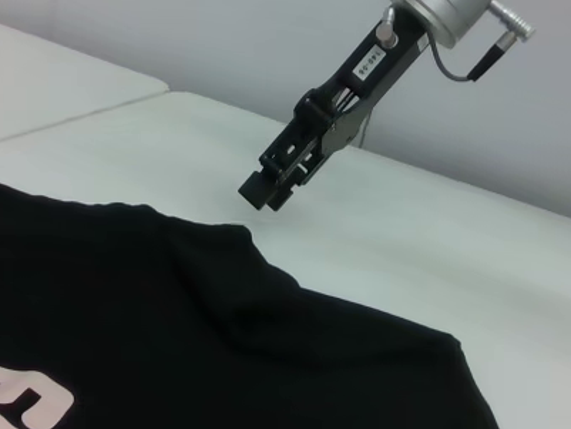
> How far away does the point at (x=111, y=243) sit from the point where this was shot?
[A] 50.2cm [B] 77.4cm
[A] 50.2cm
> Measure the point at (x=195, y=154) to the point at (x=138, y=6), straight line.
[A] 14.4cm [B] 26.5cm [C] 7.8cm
[B] 26.5cm
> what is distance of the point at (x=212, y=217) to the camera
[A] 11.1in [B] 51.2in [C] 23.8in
[C] 23.8in
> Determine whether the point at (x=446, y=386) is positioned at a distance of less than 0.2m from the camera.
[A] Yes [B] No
[B] No
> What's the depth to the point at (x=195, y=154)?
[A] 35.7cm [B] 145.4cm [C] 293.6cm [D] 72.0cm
[D] 72.0cm
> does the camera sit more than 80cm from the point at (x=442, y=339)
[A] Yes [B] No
[B] No
